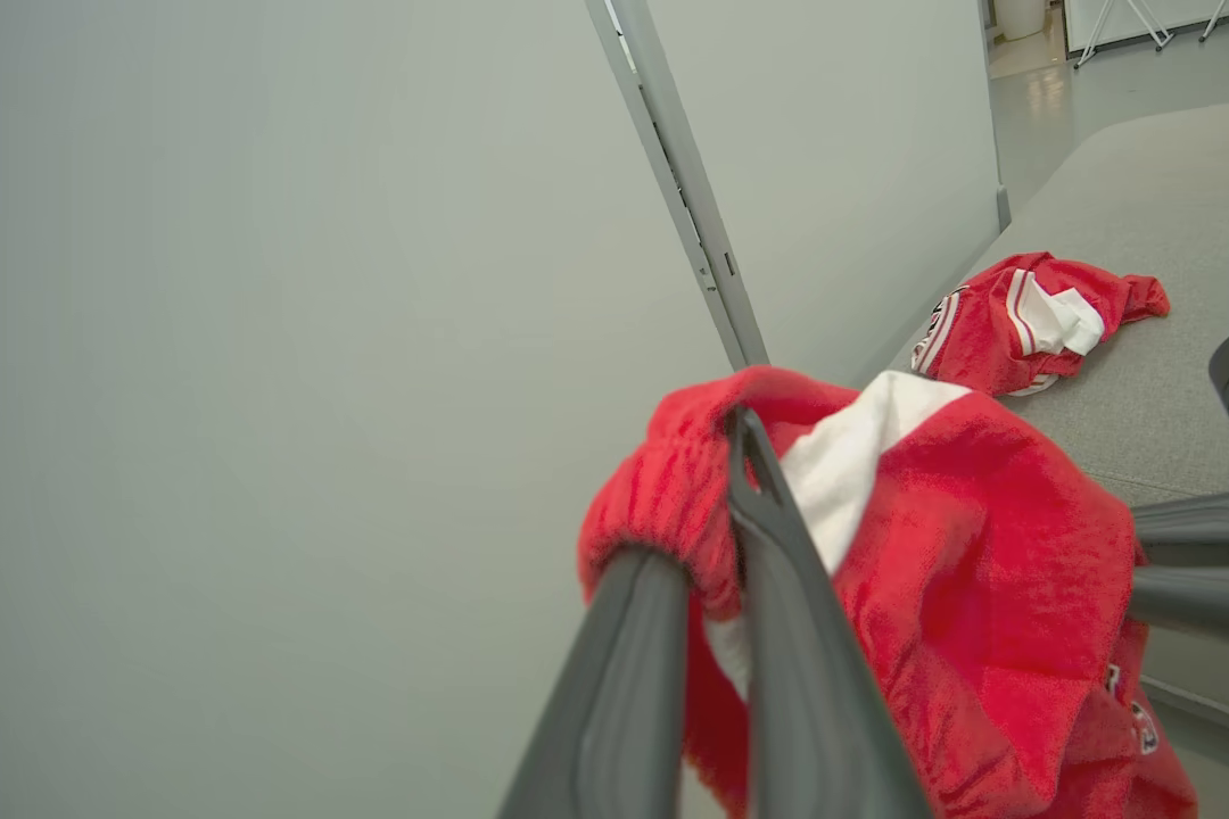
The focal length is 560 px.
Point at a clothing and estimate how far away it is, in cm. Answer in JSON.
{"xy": [1040, 308], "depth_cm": 51.6}
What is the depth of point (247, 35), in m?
0.410
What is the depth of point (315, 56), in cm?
44.4
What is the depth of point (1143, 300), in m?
0.543
